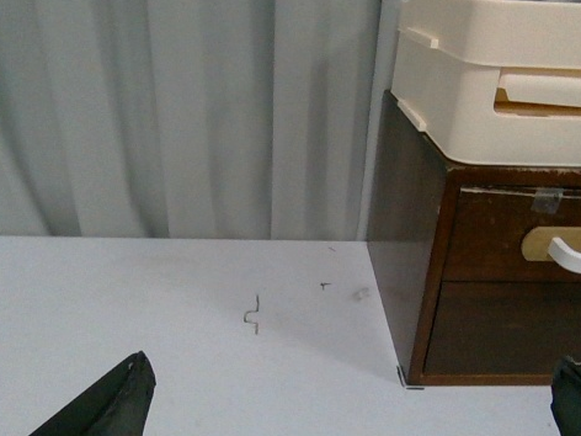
the spot at pixel (38, 152) camera distance (centimeters): 63.9
measured distance the spot at pixel (361, 240) to the grey curtain at (150, 90) (centimeters): 34.1
the spot at pixel (233, 290) vs the spot at pixel (170, 431) depth delta (centimeters): 19.2
